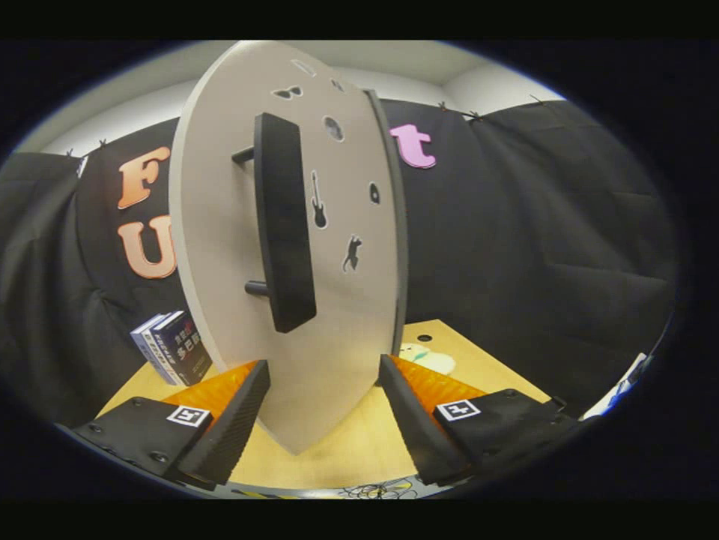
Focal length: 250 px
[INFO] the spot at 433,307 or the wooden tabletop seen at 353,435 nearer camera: The wooden tabletop seen at 353,435
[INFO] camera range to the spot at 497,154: 97.6 centimeters
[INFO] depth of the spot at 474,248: 109.4 centimeters
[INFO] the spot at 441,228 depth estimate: 105.7 centimeters
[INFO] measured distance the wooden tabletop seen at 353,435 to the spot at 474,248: 101.9 centimeters
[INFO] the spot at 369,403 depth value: 56.7 centimeters
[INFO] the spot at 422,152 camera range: 99.8 centimeters
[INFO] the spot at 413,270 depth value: 106.7 centimeters
